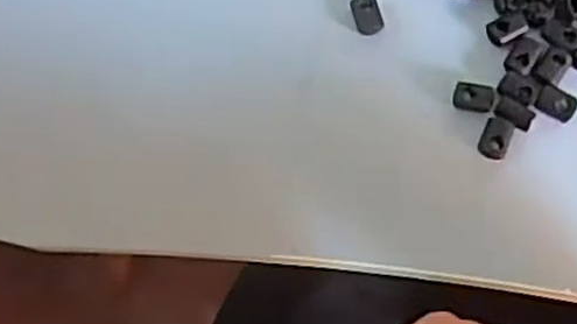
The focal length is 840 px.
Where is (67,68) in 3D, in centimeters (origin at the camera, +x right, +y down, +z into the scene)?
(-8.4, -3.6, 32.6)

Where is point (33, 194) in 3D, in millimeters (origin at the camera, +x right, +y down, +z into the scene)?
(-93, 11, 317)

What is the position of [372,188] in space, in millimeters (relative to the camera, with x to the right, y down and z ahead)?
(32, 10, 318)

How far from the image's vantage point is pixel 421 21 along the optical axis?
32.4cm

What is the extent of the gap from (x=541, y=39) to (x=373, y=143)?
0.258ft

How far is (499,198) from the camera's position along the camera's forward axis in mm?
314

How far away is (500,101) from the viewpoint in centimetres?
31.5

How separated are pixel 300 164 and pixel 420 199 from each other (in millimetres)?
48

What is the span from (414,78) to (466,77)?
2.0cm

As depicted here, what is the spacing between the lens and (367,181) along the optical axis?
0.32 m

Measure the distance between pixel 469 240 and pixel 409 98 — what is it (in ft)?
0.19

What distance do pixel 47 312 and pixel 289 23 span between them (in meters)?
0.72

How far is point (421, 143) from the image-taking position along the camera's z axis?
31.9cm

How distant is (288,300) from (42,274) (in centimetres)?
52.0

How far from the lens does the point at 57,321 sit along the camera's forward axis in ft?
3.15

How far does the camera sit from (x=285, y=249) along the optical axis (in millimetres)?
311

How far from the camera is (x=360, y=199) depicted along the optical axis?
31.7cm

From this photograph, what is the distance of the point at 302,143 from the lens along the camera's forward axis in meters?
0.32
